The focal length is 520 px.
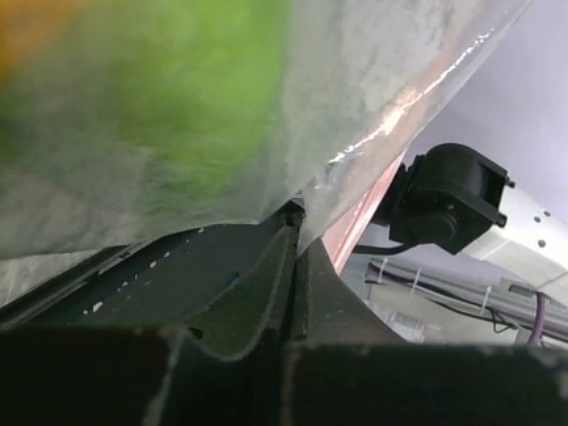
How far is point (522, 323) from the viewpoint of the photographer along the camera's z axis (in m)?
0.74

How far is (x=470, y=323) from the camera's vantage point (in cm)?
77.6

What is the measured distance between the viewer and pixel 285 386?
1.29 inches

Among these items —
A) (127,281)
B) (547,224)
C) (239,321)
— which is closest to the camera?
(239,321)

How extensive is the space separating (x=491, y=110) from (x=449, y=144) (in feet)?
0.93

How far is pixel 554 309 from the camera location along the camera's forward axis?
705 mm

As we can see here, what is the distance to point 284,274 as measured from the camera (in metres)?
0.11

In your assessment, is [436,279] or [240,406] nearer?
[240,406]

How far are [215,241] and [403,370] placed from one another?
11.38 inches

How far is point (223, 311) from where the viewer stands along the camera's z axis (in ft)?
0.29

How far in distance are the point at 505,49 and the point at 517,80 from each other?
0.04 metres

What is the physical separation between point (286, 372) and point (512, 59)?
71.0 cm

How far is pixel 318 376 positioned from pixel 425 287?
0.80 meters

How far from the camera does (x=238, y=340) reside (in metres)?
0.07

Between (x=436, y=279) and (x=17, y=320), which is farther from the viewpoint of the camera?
(x=436, y=279)

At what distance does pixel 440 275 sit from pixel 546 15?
0.40 meters

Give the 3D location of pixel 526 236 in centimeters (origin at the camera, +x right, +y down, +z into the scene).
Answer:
(19.9, 2.0, 40.9)

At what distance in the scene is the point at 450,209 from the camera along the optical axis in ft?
1.35

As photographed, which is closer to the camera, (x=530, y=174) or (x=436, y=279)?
(x=530, y=174)

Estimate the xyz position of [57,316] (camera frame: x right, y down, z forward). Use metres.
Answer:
(-0.090, 0.041, 0.214)

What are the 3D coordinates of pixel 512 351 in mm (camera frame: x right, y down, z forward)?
(15, 9, 32)

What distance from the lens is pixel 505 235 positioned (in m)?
0.41

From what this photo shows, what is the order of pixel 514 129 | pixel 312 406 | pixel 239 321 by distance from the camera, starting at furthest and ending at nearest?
1. pixel 514 129
2. pixel 239 321
3. pixel 312 406
